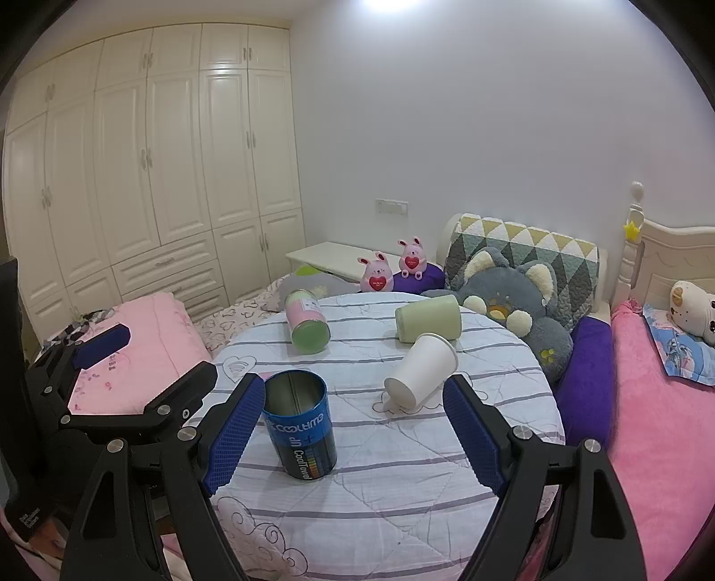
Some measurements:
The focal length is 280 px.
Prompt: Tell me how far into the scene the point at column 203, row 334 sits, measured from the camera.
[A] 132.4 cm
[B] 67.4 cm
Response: A

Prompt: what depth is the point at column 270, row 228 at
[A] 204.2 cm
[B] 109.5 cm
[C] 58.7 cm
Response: A

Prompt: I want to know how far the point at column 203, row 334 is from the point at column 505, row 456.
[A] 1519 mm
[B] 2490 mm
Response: A

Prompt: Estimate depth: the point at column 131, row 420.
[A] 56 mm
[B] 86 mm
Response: B

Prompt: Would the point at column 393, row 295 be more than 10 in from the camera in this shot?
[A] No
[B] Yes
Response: B

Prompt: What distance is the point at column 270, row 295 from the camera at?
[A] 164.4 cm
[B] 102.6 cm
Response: A

